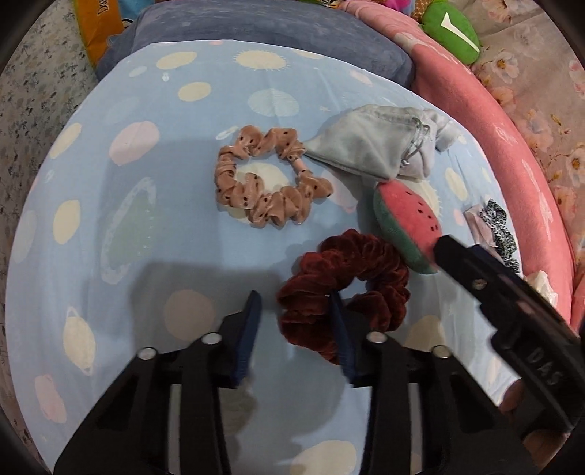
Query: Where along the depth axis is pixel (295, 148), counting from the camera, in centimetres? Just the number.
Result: 15.0
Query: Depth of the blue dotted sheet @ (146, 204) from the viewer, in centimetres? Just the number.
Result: 12.4
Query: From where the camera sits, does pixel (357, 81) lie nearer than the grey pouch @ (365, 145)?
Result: Nope.
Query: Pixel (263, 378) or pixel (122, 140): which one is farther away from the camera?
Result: pixel (122, 140)
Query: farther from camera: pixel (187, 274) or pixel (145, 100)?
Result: pixel (145, 100)
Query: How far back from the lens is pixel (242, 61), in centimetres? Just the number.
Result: 20.0
